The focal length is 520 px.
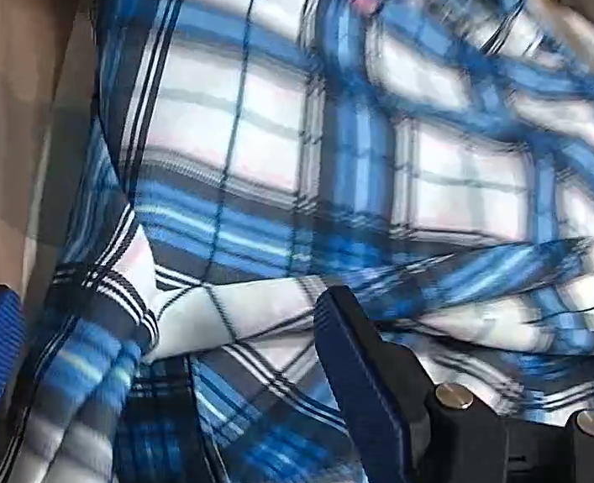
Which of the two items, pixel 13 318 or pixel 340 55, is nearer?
pixel 13 318

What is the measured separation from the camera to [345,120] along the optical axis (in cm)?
14.4

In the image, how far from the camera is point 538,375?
17.0 centimetres

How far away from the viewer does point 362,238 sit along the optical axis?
13.7 cm

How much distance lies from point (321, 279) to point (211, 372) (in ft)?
0.115

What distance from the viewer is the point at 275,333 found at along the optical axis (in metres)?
0.126

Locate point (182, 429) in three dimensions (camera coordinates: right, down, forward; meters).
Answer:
(-0.024, 0.044, 0.114)

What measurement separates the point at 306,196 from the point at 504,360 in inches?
3.64

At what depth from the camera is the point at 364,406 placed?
0.090 metres

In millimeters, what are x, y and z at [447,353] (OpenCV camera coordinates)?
(48, 35, 156)

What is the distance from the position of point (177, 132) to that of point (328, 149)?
4.2 cm

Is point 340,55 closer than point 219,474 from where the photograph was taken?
No

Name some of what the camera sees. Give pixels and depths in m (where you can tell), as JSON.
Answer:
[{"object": "large blue-and-white plaid shirt", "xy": [336, 112], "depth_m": 0.143}, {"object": "folded sleeve cuff", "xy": [113, 339]}]

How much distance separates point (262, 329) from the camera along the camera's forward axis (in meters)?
0.123

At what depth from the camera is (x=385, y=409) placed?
0.082m

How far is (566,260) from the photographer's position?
0.169 m

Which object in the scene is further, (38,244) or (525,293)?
(525,293)

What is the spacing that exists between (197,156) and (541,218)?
11.9 centimetres
